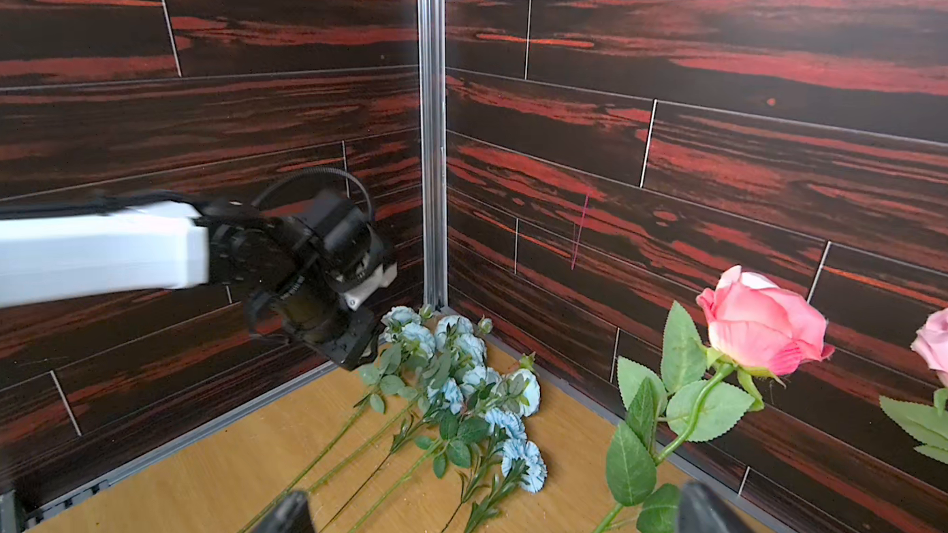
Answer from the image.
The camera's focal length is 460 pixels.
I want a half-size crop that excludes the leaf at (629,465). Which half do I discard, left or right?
right

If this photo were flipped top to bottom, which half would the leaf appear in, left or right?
right

